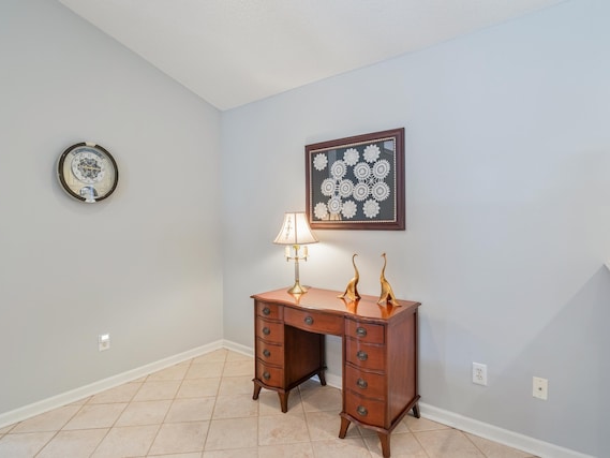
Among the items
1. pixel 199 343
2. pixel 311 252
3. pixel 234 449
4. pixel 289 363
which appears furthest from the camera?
pixel 199 343

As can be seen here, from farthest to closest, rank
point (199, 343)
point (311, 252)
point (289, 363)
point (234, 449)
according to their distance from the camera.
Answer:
1. point (199, 343)
2. point (311, 252)
3. point (289, 363)
4. point (234, 449)

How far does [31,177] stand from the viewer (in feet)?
7.19

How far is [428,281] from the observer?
2102 millimetres

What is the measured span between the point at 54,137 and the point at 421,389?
2947 millimetres

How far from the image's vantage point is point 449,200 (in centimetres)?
202

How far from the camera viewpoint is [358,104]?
238 cm

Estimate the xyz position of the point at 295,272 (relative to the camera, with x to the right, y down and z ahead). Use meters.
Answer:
(-0.08, 0.34, 2.63)

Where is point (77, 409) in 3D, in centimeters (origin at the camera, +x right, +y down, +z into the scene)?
(-153, 121, 225)

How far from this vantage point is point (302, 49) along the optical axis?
230 cm

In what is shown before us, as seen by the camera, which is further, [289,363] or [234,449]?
[289,363]

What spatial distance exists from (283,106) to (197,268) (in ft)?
5.46

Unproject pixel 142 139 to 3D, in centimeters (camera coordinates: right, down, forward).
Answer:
(-135, -73, 277)

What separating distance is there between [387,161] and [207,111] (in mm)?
1924

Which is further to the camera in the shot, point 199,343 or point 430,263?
point 199,343

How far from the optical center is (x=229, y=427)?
2024mm

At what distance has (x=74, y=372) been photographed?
2386 millimetres

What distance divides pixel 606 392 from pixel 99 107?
3.52m

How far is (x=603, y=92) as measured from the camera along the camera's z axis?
5.21ft

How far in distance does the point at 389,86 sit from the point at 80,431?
287cm

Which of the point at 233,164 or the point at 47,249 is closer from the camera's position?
the point at 47,249

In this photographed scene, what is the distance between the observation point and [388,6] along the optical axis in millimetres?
1854

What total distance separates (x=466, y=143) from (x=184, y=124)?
7.72 ft
